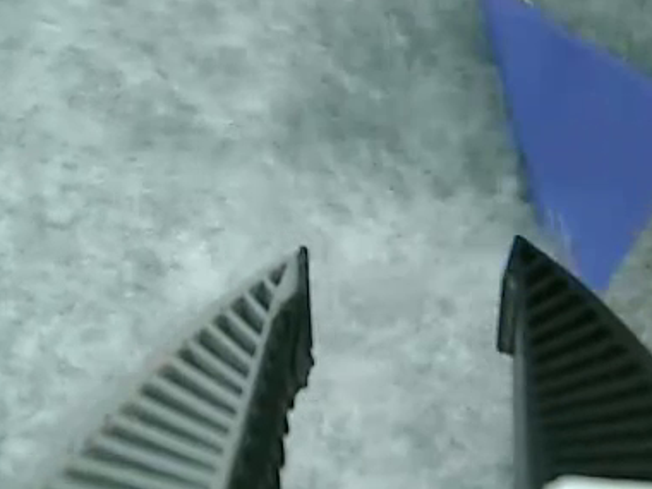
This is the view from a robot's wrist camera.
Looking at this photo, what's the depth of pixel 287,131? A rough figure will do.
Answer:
14 cm
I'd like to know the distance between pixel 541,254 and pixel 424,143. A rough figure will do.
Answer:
3 cm
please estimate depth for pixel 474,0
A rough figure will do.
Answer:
13 cm
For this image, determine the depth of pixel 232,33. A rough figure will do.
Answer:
13 cm
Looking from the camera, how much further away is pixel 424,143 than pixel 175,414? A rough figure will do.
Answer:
4 cm
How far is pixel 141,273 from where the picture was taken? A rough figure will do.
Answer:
15 cm
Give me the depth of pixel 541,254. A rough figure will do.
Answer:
12 cm
